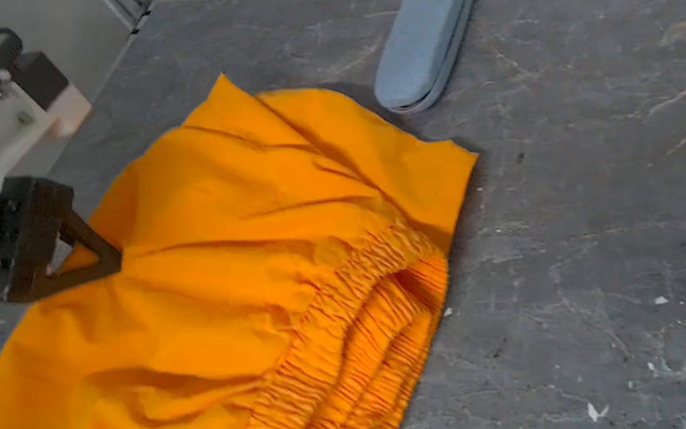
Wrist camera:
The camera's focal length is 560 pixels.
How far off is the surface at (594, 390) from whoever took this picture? 308 mm
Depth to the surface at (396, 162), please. 413 mm
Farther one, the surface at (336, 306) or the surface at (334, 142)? the surface at (334, 142)
